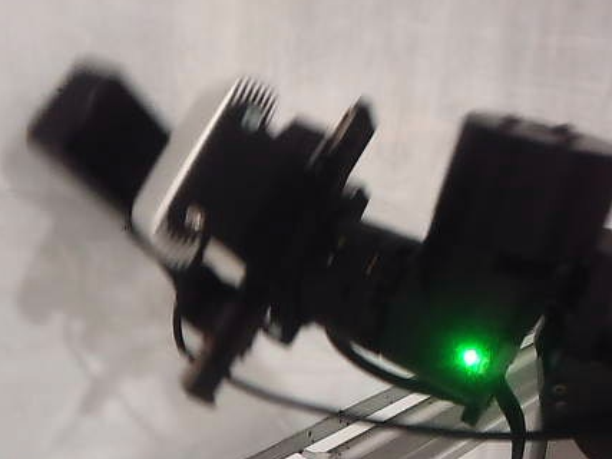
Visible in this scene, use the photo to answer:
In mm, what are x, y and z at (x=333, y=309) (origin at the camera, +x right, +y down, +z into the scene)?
(12, 35, 282)

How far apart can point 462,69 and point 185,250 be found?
373 millimetres

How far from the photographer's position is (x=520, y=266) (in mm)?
249

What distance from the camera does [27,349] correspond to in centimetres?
36.0

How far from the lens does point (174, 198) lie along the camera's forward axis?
236 millimetres

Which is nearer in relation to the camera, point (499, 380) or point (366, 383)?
point (499, 380)

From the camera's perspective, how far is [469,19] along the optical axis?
0.54 meters

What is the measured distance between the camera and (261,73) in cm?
41.7

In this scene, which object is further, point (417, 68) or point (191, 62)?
point (417, 68)

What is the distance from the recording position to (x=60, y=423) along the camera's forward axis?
38.7 centimetres

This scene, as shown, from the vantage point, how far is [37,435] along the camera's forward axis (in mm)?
378

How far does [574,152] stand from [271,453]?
0.38m

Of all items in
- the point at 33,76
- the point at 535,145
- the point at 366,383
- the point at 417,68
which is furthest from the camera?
the point at 366,383

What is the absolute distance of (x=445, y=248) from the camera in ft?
0.85

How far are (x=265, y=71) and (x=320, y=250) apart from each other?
0.587 ft

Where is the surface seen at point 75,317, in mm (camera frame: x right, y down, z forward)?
(-137, 52, 375)

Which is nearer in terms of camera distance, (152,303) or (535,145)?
(535,145)

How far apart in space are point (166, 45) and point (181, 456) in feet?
0.93

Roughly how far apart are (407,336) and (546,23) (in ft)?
1.45

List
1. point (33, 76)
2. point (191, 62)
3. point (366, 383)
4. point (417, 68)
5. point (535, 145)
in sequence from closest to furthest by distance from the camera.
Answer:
point (535, 145) → point (33, 76) → point (191, 62) → point (417, 68) → point (366, 383)

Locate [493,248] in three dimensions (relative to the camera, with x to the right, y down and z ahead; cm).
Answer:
(7.0, 0.7, 24.9)

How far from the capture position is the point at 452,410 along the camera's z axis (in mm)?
633

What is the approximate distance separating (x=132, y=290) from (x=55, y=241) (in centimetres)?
6.1
